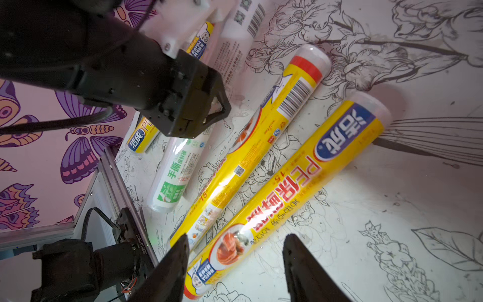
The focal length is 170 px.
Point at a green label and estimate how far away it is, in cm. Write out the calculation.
Position in the image: (171, 191)
Endpoints: (161, 188), (181, 195)
Apparent size = √((181 - 161)² + (195 - 188)²) = 21 px
Real size ≈ 2.9 cm
Distance from the camera = focal length · real size / apparent size = 170 · 2.9 / 21 = 23.5 cm
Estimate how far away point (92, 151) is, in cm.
49.3
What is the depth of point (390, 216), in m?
0.15
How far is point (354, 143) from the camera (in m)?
0.15
